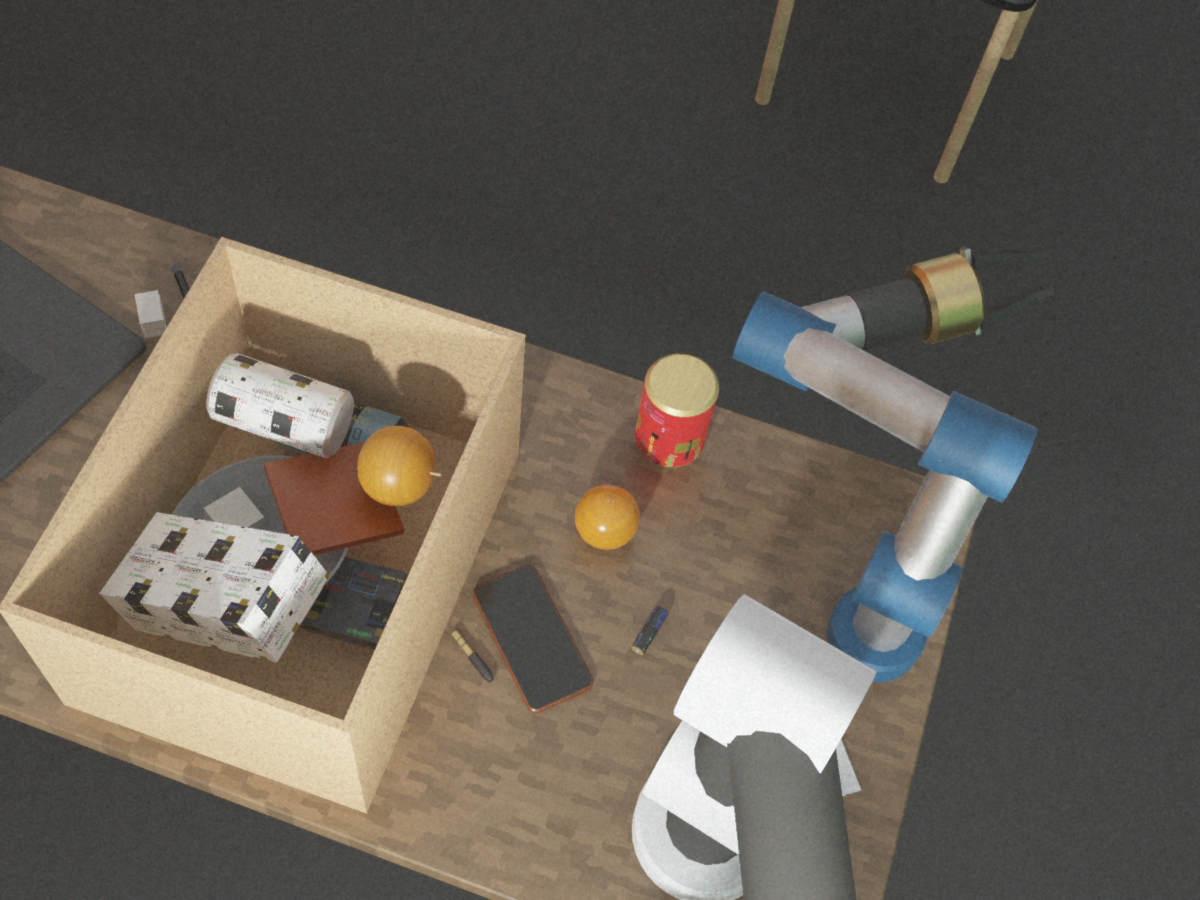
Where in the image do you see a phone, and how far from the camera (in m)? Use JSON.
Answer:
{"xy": [532, 639], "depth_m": 1.407}

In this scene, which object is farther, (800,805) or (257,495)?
(257,495)

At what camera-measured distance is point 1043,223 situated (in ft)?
9.071

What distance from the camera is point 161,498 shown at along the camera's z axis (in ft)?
4.577

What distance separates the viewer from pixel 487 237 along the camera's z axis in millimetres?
2647

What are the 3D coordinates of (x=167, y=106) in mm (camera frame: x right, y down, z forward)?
(-813, -646, 2742)

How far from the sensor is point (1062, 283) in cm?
269.6

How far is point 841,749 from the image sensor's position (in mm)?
1380

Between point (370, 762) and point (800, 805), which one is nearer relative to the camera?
point (800, 805)

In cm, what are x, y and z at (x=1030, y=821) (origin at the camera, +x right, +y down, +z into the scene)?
(64.4, 55.5, 218.0)

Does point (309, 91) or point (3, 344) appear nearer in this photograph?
point (3, 344)

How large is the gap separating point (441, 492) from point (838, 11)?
1908mm

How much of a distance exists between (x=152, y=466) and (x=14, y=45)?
1.787m

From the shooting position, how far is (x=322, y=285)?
135.3 centimetres

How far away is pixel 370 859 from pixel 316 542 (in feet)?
2.979

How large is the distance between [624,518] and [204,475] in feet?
1.404

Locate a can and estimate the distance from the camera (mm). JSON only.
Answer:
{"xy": [676, 409], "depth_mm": 1429}

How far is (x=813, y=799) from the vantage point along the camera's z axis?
0.981 metres

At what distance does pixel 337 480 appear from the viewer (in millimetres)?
1366
